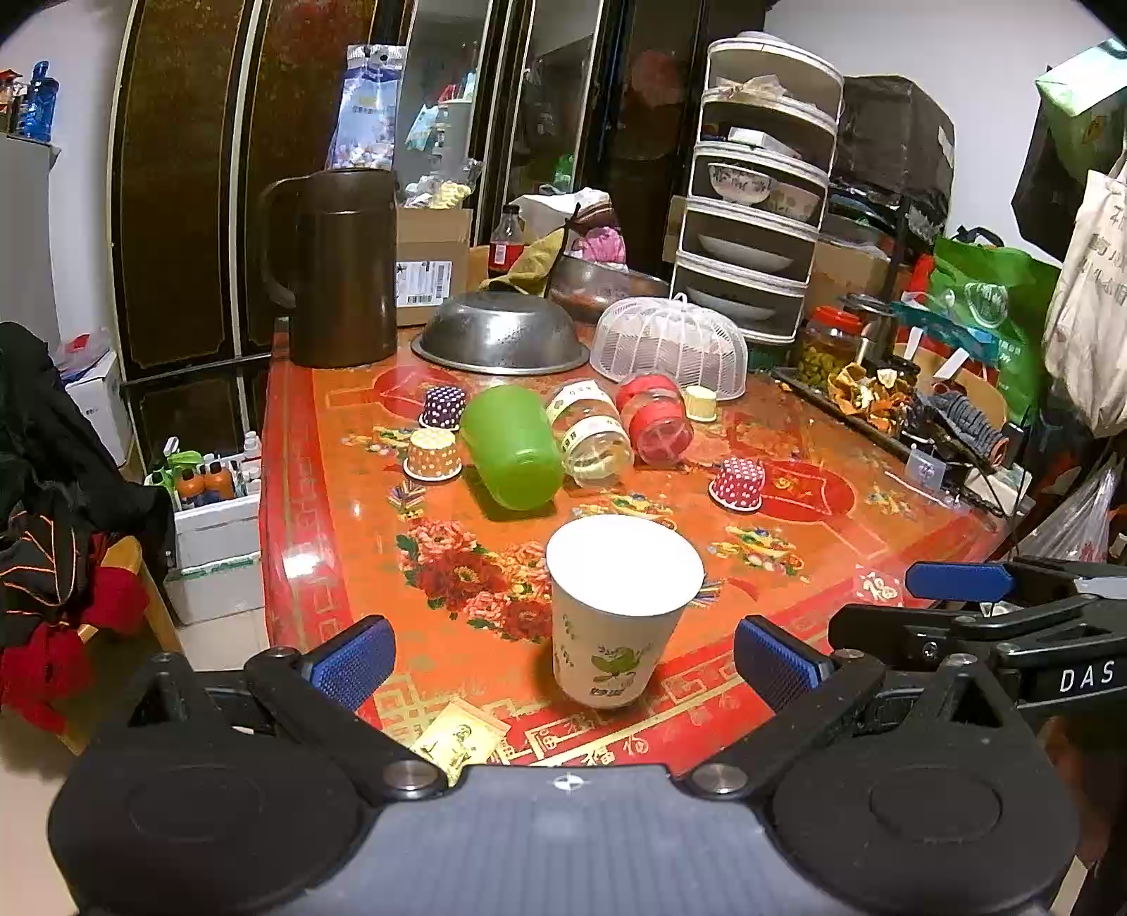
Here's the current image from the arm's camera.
Is the green plastic cup narrow enough to fit between gripper fingers that open to 1 inch? Answer: no
Which horizontal direction in the frame leads the red jar to the brown jug? Answer: left
With the camera as the reference point, is the green plastic cup farther or closer than the steel colander? Answer: closer
From the camera's point of view, does the brown jug need to move closer or farther to get to the green plastic cup? Answer: closer
To get to the brown jug, what vertical direction in the photo does the red jar need to move in? Answer: up
If the robot picked up the green plastic cup, which way would it have to carry it in the image to reach the brown jug, down or up? Answer: up
As the camera sees it, how much left or right, up or down, and forward or back does the steel colander seen at (502, 333) need to travel to get to the red jar seen at (654, 420)? (in inches) Answer: right by 6.2 inches / down by 5.6 inches / back by 7.6 inches
